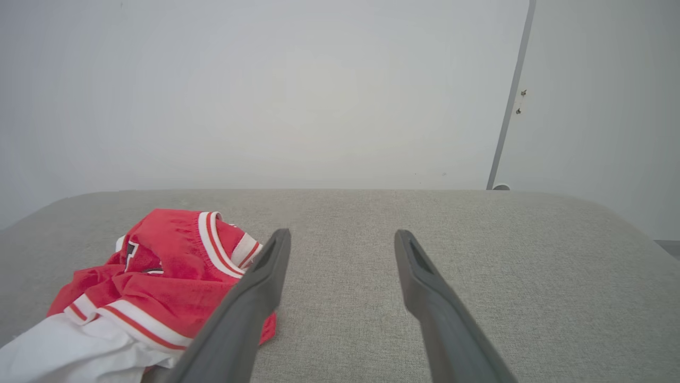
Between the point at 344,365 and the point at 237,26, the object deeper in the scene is the point at 237,26.
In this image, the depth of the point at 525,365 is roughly 0.194 meters.
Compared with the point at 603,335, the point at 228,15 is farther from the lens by 0.296 meters.
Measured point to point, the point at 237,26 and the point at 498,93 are 0.532 meters apart.
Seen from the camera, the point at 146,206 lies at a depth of 0.462 meters.
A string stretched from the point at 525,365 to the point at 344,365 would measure 0.137 meters.
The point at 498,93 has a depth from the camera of 0.517 meters.
